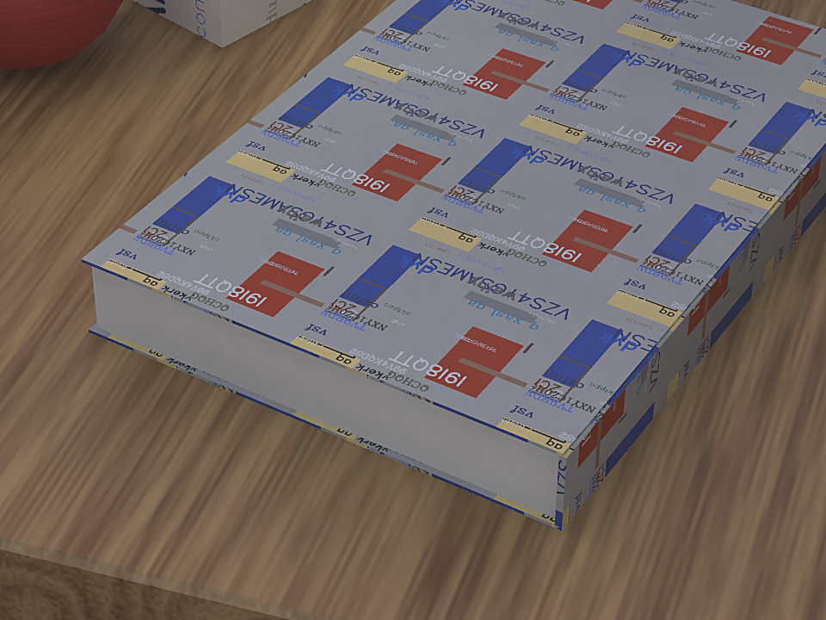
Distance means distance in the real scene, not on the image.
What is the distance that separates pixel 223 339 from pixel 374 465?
52mm

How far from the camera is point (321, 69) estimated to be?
665mm

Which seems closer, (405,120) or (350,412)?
(350,412)

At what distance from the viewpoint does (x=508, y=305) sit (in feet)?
1.899

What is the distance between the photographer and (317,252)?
0.595m

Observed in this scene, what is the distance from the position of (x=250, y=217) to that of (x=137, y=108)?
0.101m

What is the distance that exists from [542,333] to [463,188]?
6.5cm

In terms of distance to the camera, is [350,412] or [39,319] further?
[39,319]

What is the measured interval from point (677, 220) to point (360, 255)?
0.281ft

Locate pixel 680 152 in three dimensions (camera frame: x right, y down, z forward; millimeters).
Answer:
(74, -43, 633)

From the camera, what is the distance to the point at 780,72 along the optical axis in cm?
66.5

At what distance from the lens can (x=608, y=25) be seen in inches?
26.98

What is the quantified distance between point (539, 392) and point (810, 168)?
12.5 centimetres

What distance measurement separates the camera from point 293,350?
0.570m

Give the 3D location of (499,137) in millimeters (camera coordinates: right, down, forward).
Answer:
(24, -48, 638)

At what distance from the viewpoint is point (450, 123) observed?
0.643m

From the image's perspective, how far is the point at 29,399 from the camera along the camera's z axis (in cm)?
58.6

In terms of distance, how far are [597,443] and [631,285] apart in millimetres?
53

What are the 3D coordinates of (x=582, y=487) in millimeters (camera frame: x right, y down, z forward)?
(41, 43, 552)

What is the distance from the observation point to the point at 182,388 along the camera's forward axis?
59.0 cm
